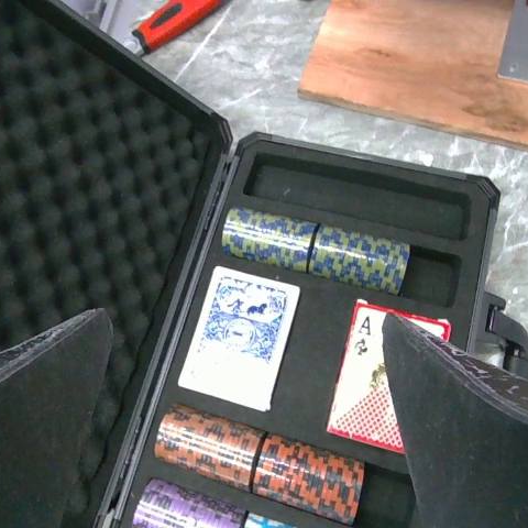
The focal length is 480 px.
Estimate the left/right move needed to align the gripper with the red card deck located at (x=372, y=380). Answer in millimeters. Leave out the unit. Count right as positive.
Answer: 78
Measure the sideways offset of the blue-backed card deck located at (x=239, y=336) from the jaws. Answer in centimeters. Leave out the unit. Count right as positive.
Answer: -1.2
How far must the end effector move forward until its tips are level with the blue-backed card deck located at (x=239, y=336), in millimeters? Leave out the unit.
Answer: 95
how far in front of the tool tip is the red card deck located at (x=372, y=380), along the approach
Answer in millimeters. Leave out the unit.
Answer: 62
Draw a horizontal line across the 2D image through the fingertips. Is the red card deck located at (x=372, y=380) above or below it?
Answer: below
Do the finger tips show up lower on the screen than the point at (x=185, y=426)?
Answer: no
